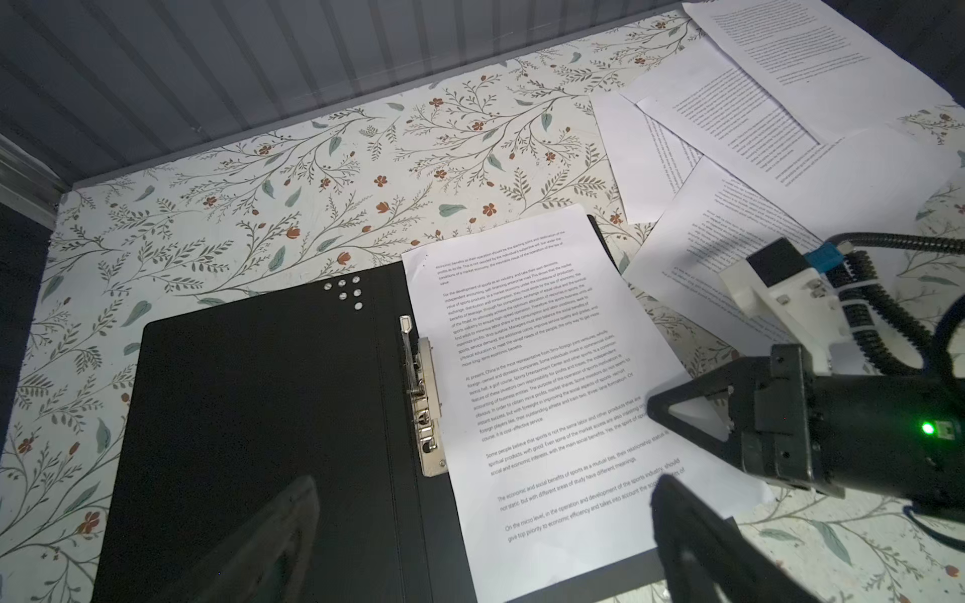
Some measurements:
The distance from the gripper fingertips to the metal clip is what in centimeters?
21.9 cm
Could you work out how far sideways the hand must move to line up with the black folder in centimeters?
Left by 19.5 cm
Compute the distance along the gripper's forward axis from the finger tips to the black folder. Answer in centimeters.
18.4 cm
